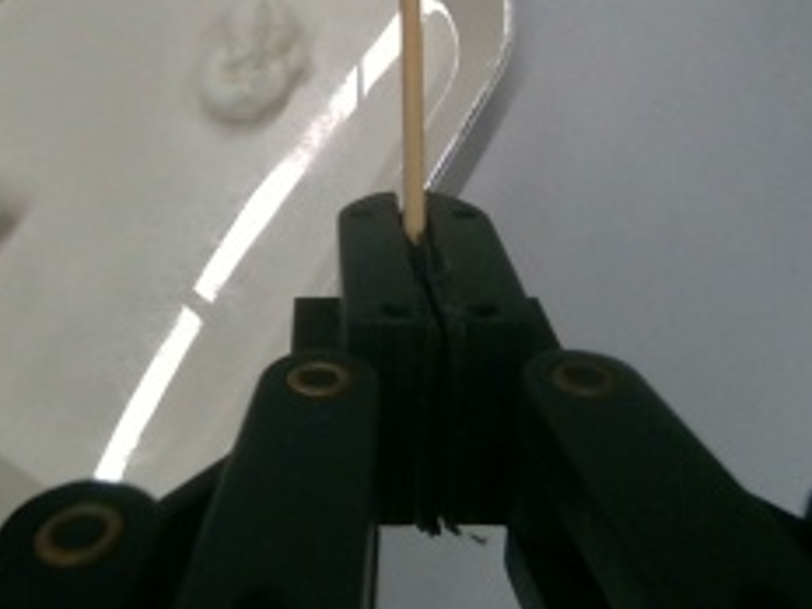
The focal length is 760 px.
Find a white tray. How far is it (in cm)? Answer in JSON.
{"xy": [36, 376], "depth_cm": 15.4}
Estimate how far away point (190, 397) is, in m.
0.152
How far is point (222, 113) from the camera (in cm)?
16.8
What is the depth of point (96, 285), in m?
0.158
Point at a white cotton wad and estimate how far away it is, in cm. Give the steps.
Position in the image: (253, 64)
Endpoints: (225, 120), (283, 4)
Size in the image = √((283 − 225)² + (120 − 4)²) = 130 px
Real size ≈ 2.8 cm
Depth = focal length × real size / size in the image = 760 × 2.8 / 130 = 16.4 cm
